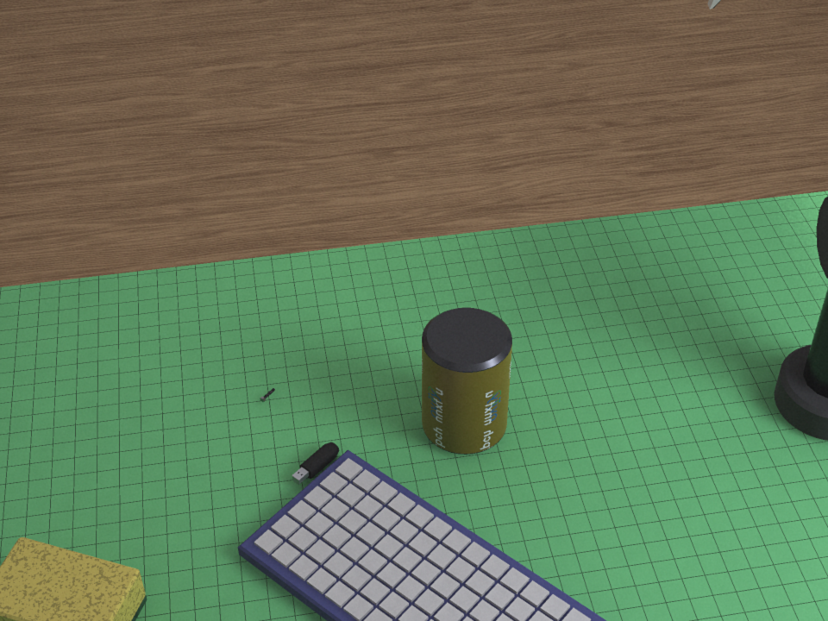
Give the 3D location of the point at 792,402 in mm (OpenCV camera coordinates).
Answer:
(324, 79, 1100)

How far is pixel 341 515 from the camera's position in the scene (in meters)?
1.032

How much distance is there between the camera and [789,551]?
3.354 feet

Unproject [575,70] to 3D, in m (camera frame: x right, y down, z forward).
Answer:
(0.405, -0.601, 3.213)

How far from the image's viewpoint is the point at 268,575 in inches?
39.54

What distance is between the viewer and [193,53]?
10.757ft

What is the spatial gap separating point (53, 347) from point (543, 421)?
0.458 meters

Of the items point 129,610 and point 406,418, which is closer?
point 129,610

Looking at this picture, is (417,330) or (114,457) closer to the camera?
(114,457)

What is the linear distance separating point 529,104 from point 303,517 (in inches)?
87.05

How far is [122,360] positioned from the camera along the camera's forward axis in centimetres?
118.1

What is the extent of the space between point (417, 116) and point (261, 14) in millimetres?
626

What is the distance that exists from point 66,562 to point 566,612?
37.9cm

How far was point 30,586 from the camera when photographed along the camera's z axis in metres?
0.957

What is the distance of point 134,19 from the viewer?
3.402 m

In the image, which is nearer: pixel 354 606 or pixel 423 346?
pixel 354 606

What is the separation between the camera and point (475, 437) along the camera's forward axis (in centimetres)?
107.8
